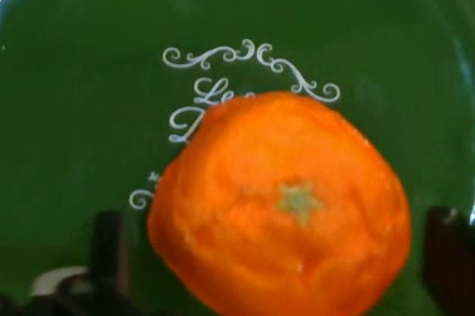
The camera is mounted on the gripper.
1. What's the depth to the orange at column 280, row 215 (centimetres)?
About 18.0 cm
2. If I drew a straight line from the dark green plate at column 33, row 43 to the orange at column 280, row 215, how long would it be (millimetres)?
About 95 mm
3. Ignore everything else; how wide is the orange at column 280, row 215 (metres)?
About 0.059 m
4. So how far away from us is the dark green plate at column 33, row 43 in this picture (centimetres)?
About 23.3 cm
